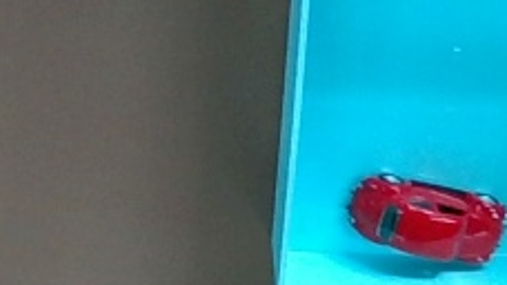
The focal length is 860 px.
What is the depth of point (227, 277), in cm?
60.7
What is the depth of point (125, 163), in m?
0.58
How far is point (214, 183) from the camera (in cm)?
58.8
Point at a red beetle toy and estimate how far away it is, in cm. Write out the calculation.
Position in the image: (430, 221)
Edge pixels: (349, 204), (501, 236)
Size in pixels = √((501 − 349)² + (236 − 204)²) = 155 px
Real size ≈ 9.9 cm
Distance = focal length × real size ÷ size in pixels = 860 × 9.9 ÷ 155 = 54.9 cm
